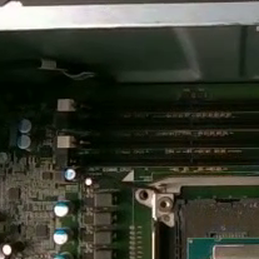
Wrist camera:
Q1. how far away is the surface at x=21, y=245 from the camera in this shot
Write numbers in words.
A1. Twelve inches.

Q2. Which is nearer in depth, the surface at x=41, y=29 or the surface at x=84, y=78?
A2. The surface at x=41, y=29.

Q3. For the log: distance between the surface at x=114, y=252 and the surface at x=84, y=78? Write numbers in words.
A3. Four inches.

Q4. Pick the nearer of the surface at x=85, y=154 and the surface at x=210, y=50.
A4. The surface at x=210, y=50.

Q5. What's the camera depth reading for the surface at x=39, y=115? Write numbers in words.
A5. Twelve inches.

Q6. For the log: distance between the surface at x=210, y=50 and the surface at x=41, y=29? Write numbers in words.
A6. Three inches.

Q7. how far is the surface at x=39, y=115 from the surface at x=21, y=245 in real life
Write numbers in words.
A7. Three inches.

